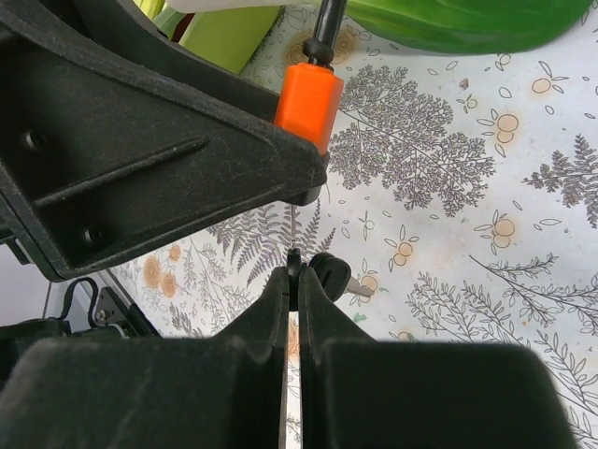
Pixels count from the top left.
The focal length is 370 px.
Quick one: the surface at (480,280) or the surface at (139,320), which is farther out from the camera? Answer in a sentence.
Of the surface at (139,320) and the surface at (480,280), the camera is farther from the surface at (139,320).

What is the true 3D distance from the surface at (360,400) to the surface at (313,66)? Answer in a sentence.
The actual distance between the surface at (360,400) and the surface at (313,66) is close to 99 millimetres.

quick check: the surface at (360,400) or the surface at (313,66) closer to cam? Answer in a sentence.
Of the surface at (313,66) and the surface at (360,400), the one nearer the lens is the surface at (360,400).

please estimate depth for the surface at (309,283)
Answer in a sentence.
In this image, the depth of the surface at (309,283) is roughly 124 millimetres.

Estimate depth: the surface at (247,358). Answer in a sentence.
The distance from the camera to the surface at (247,358) is 40 millimetres.

distance from camera to the surface at (118,298)? Answer in a sentence.
Seen from the camera, the surface at (118,298) lies at a depth of 503 millimetres.

